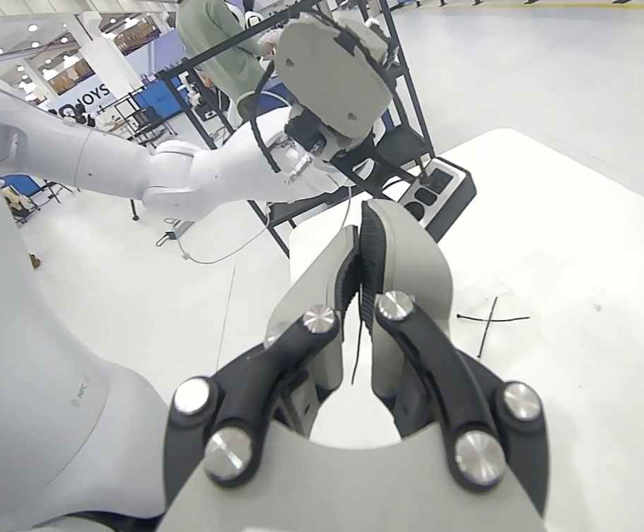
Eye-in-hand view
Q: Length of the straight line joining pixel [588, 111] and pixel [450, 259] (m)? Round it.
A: 1.9 m
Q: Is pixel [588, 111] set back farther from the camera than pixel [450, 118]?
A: no
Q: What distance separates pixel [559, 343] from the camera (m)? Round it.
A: 0.4 m
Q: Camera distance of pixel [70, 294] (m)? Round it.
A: 3.2 m
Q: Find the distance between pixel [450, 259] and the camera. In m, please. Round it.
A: 0.6 m
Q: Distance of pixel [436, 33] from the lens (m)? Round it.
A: 4.0 m
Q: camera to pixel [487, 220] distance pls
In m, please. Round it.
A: 0.6 m
